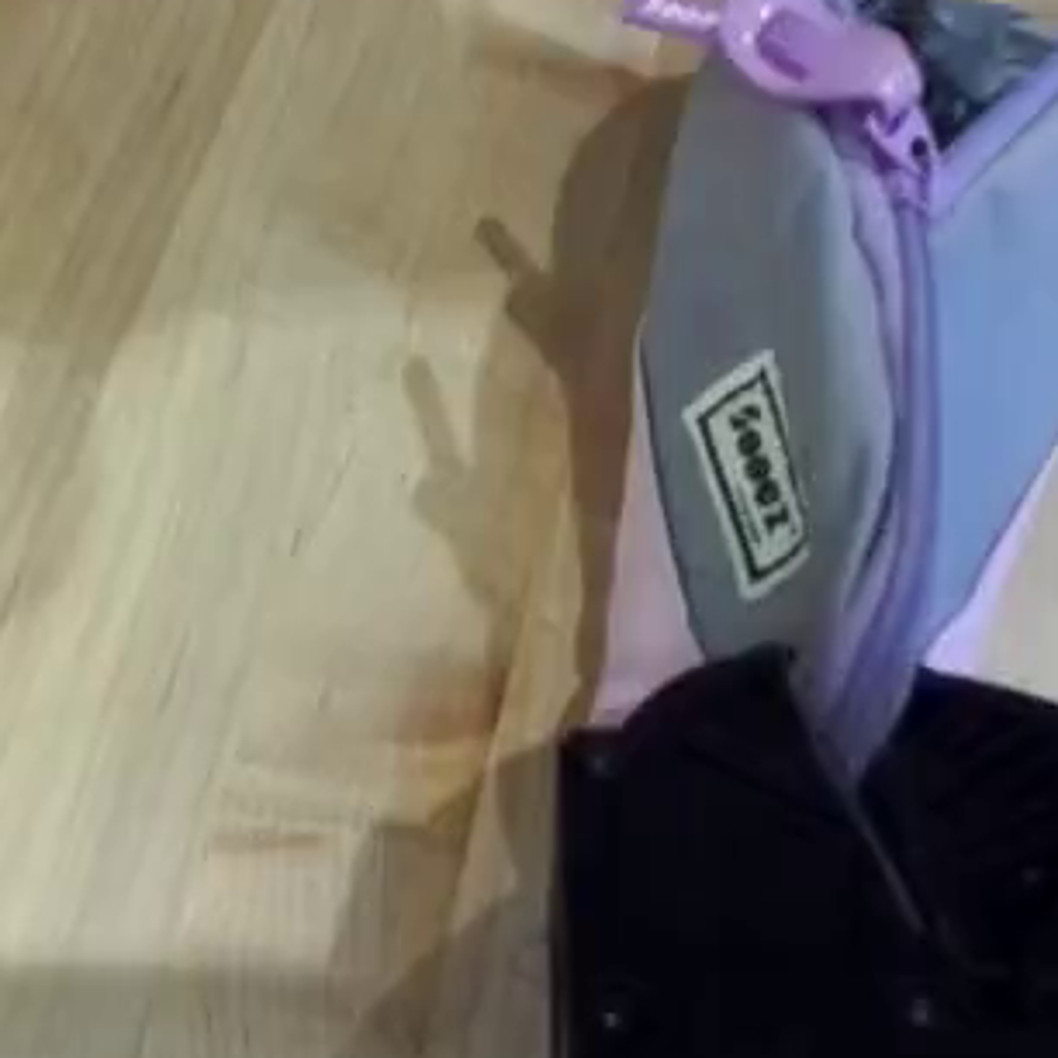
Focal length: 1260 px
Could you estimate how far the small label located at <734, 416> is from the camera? 7.6 in.
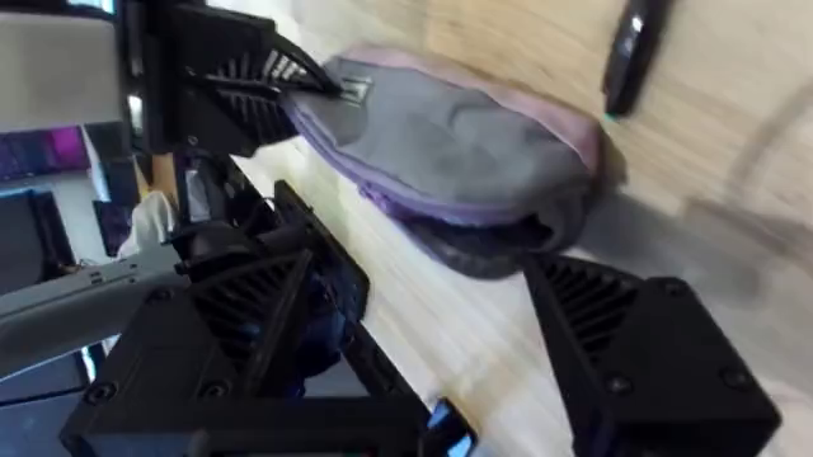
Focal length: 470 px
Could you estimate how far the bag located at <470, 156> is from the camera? 8.6 in.
